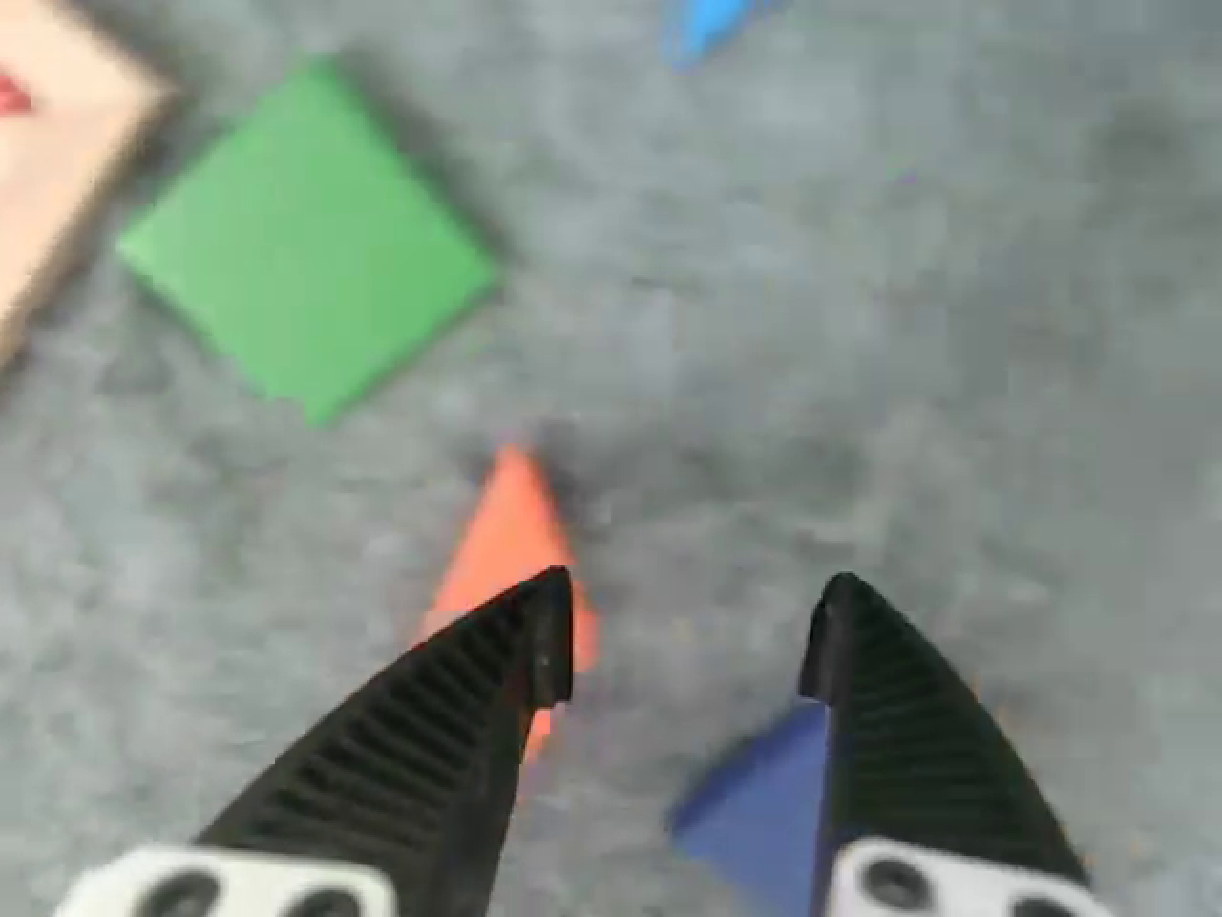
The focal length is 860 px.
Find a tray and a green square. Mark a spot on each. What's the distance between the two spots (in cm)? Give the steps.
Tray: pixel (60, 113), depth ≈ 11.0 cm
Green square: pixel (306, 241), depth ≈ 11.5 cm
Difference across the image ≈ 3.4 cm
Depth difference = 11.5 − 11.0 = 0.5 cm
Total distance = √(difference across the image² + depth difference²) = √(3.4² + 0.5²) = 3.4 cm
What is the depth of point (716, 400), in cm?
13.7
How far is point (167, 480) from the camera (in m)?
0.14
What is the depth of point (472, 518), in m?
0.14
